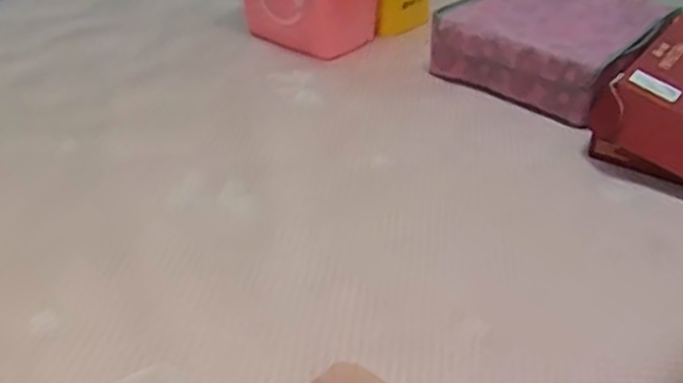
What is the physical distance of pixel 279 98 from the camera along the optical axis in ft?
4.295

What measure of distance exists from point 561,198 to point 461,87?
0.348m

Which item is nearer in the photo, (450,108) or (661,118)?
(661,118)

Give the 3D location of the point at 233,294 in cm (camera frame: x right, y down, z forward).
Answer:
(-11.6, 11.2, 82.2)

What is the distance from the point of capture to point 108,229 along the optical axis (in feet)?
3.158

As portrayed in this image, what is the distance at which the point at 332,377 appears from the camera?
480mm

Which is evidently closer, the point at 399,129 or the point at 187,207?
the point at 187,207

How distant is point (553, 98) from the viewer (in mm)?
1222

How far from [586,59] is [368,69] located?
0.401m

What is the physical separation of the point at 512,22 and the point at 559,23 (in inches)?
3.78

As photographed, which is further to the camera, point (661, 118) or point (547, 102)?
point (547, 102)

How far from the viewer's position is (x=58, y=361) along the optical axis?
29.18 inches

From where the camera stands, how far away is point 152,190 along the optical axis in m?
1.039

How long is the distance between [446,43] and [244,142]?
390 millimetres

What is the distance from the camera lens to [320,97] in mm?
1294

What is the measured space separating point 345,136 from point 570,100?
0.372 meters

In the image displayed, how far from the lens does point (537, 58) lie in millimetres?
1192

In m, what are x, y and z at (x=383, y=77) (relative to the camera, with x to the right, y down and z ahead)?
(0.076, -0.203, 1.350)

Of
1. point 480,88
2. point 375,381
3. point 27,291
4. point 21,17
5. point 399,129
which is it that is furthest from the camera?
point 21,17

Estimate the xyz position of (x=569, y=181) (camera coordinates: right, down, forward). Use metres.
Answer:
(0.333, -0.015, 1.082)

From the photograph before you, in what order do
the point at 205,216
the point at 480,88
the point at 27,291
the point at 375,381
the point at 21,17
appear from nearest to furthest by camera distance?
the point at 375,381, the point at 27,291, the point at 205,216, the point at 480,88, the point at 21,17

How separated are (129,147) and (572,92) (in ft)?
2.254

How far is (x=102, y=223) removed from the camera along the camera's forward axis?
3.243 ft
